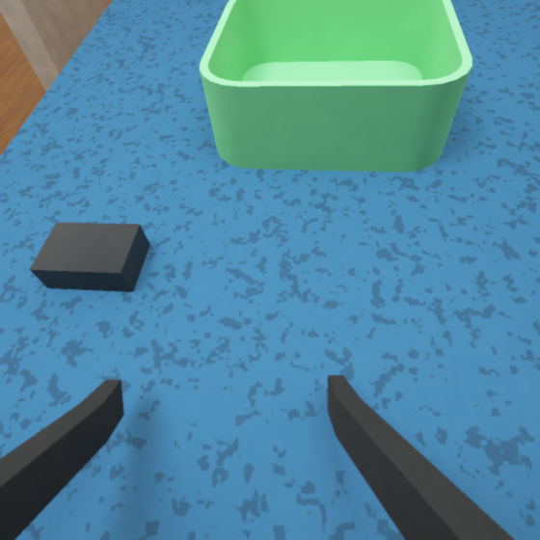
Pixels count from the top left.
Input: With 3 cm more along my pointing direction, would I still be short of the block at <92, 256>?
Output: yes
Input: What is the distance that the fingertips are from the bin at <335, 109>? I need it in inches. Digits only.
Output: 6.0
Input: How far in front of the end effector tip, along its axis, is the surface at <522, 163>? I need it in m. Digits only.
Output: 0.094
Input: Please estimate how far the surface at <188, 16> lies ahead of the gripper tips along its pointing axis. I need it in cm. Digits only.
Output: 29.4
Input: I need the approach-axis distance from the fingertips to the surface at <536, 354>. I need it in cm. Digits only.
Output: 1.1
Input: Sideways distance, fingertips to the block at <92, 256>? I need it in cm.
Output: left: 6.8
